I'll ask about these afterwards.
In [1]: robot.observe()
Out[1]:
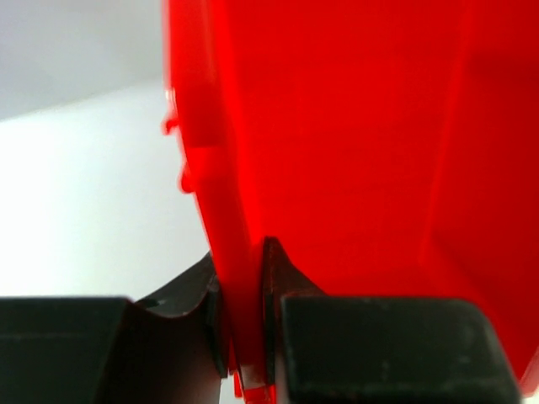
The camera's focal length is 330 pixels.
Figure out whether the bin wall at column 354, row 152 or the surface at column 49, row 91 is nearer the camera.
Looking at the surface at column 49, row 91 and the bin wall at column 354, row 152, the camera sits closer to the bin wall at column 354, row 152.
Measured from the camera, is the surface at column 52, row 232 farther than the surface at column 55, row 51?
yes
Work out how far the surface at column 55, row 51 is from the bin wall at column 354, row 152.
A string stretched from the surface at column 55, row 51 to the bin wall at column 354, row 152 would measure 487 mm.
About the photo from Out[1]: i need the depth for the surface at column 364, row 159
The camera is separated from the surface at column 364, row 159 by 181 mm.
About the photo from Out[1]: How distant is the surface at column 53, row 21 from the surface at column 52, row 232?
Straight-line distance, the surface at column 52, row 232 to the surface at column 53, row 21: 370 mm.
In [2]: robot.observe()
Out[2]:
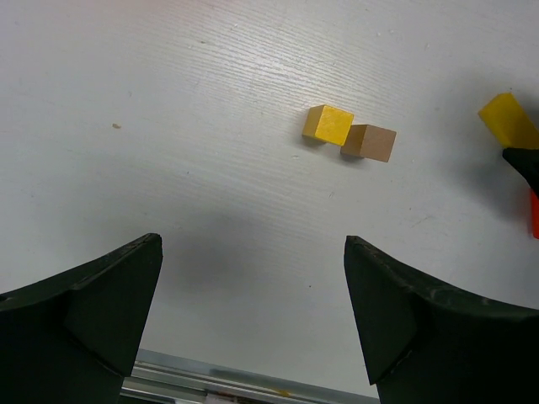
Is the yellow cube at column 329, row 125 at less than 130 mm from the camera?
no
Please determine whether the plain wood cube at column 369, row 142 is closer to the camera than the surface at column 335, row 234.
yes
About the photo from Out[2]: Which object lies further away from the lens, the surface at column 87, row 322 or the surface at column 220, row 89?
Between the surface at column 87, row 322 and the surface at column 220, row 89, the more distant from the lens is the surface at column 220, row 89.
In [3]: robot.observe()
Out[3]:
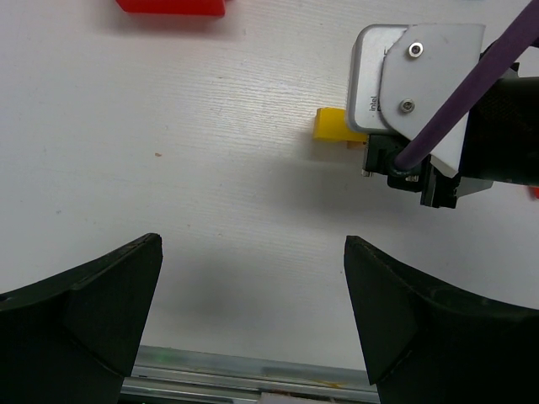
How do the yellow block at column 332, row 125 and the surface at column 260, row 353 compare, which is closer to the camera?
Of the two, the yellow block at column 332, row 125 and the surface at column 260, row 353, the one nearest the camera is the yellow block at column 332, row 125.
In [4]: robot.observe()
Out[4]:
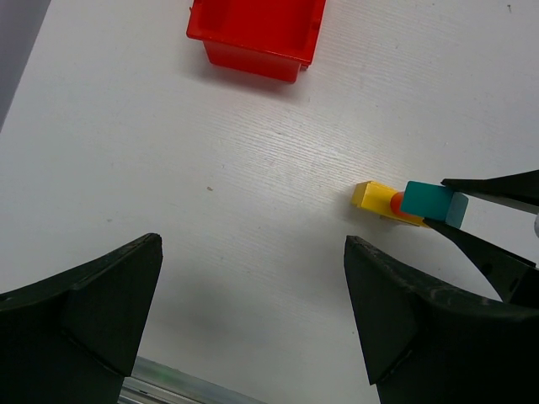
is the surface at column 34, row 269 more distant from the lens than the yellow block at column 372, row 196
yes
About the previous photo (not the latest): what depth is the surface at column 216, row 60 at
From where the picture was taken, the surface at column 216, row 60 is about 336 mm away.
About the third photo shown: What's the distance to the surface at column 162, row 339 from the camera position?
The surface at column 162, row 339 has a depth from the camera of 359 mm.
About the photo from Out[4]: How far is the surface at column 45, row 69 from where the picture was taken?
The surface at column 45, row 69 has a depth from the camera of 381 mm.
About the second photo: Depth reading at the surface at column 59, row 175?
In camera coordinates, the surface at column 59, row 175 has a depth of 287 mm.
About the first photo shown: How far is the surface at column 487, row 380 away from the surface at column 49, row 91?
In the real scene, the surface at column 487, row 380 and the surface at column 49, row 91 are separated by 679 mm, point to point.
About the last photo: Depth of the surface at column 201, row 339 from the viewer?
The depth of the surface at column 201, row 339 is 375 mm.
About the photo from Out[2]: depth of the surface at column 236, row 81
In camera coordinates, the surface at column 236, row 81 has a depth of 281 mm.
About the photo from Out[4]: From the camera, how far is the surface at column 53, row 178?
The distance between the lens and the surface at column 53, row 178 is 378 mm.
